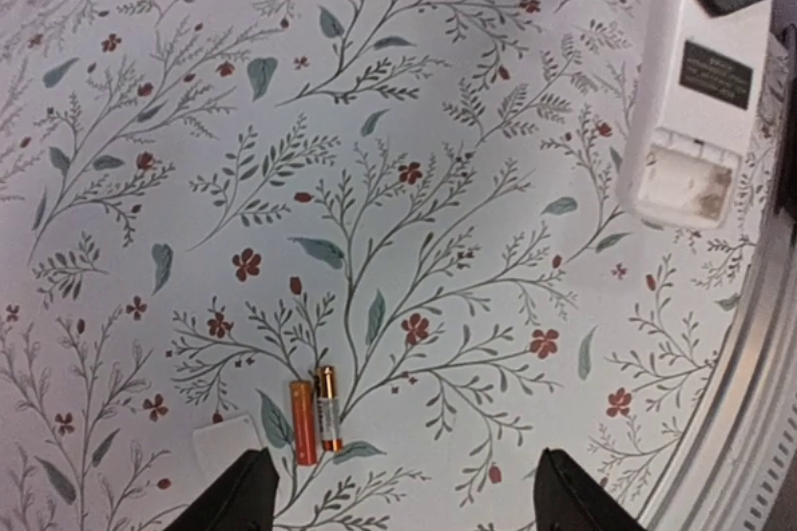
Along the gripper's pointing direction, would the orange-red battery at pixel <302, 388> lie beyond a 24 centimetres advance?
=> No.
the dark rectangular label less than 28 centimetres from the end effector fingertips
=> Yes.
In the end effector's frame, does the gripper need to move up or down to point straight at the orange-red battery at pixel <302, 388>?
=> Down.
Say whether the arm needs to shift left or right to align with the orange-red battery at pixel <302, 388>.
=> left
